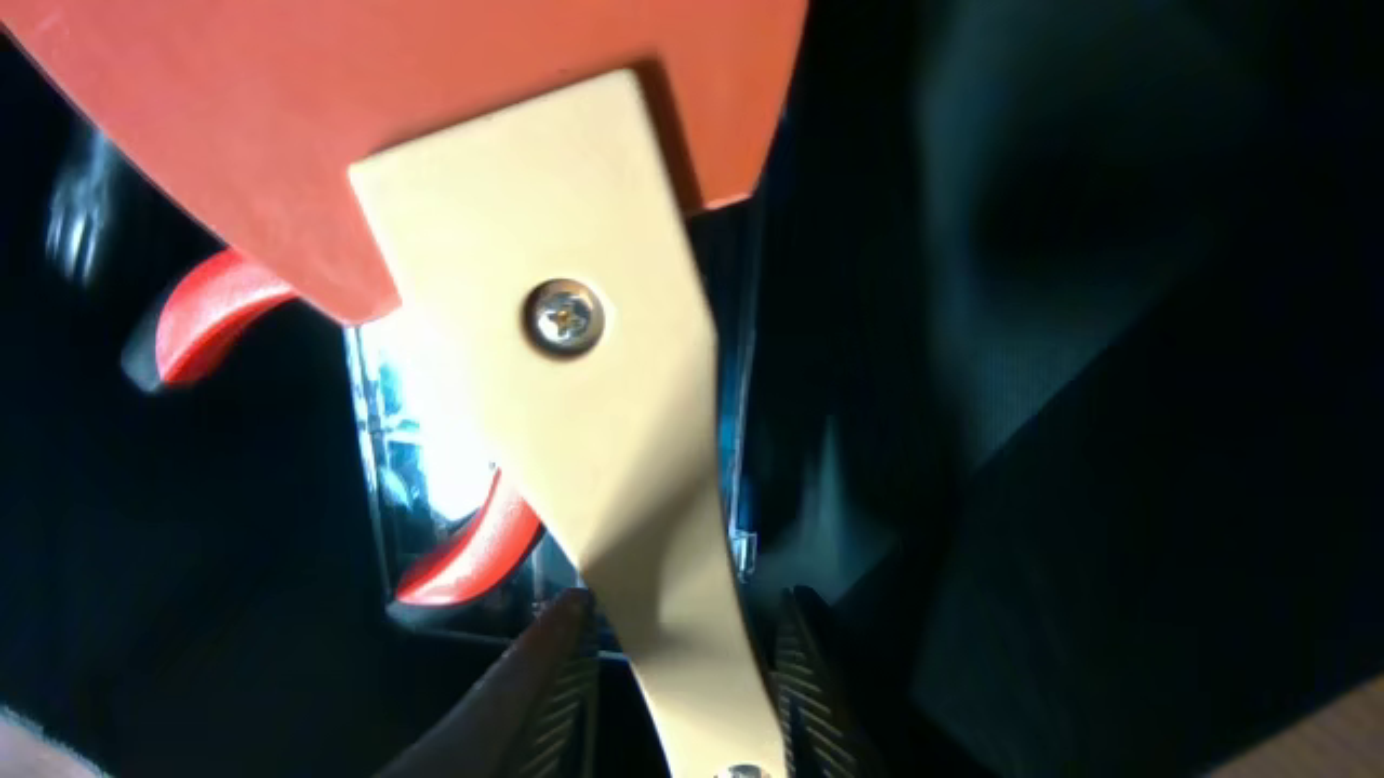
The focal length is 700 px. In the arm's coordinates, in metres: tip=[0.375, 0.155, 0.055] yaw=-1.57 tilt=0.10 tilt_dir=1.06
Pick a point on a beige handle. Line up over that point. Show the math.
Beige handle: at (522, 202)
Spot straight below the gripper: (685, 636)
Error right in the image: about -0.018 m
Error up in the image: about 0.058 m
Image right, in the arm's axes = (cos(yaw), sin(yaw)) = (cos(-1.57), sin(-1.57)) = (0.001, -1.000)
Image up, in the arm's axes = (-sin(yaw), cos(yaw)) = (1.000, 0.001)
Move = error right * image right + error up * image up = -0.018 * (0.001, -1.000) + 0.058 * (1.000, 0.001) = (0.058, 0.018) m
New position = tip + move = (0.375, 0.155) + (0.058, 0.018) = (0.433, 0.173) m
Length of the move = sqrt(0.058^2 + 0.018^2) = 0.061 m
Already lined up (within 0.02 m)? 0.061 >= 0.02, so no
